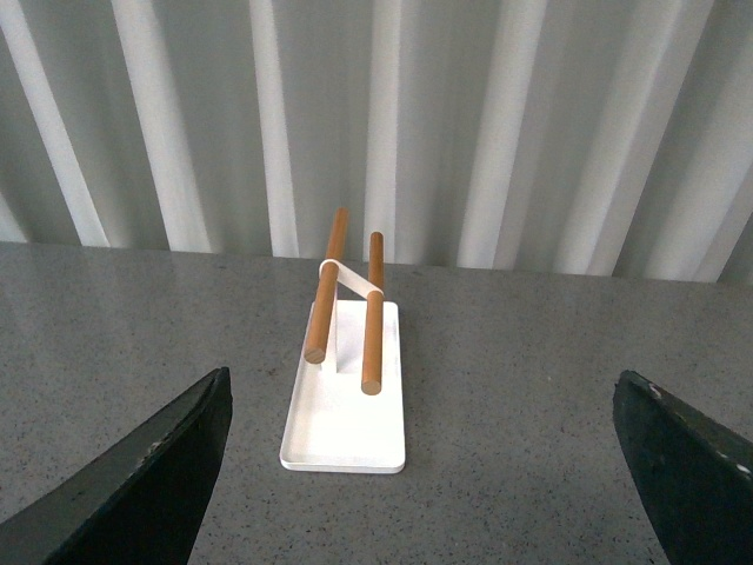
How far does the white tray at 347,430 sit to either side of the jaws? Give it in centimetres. Left by 3.5 cm
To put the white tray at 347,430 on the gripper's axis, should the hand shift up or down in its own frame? Down
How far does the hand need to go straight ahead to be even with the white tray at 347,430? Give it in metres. ~0.231 m
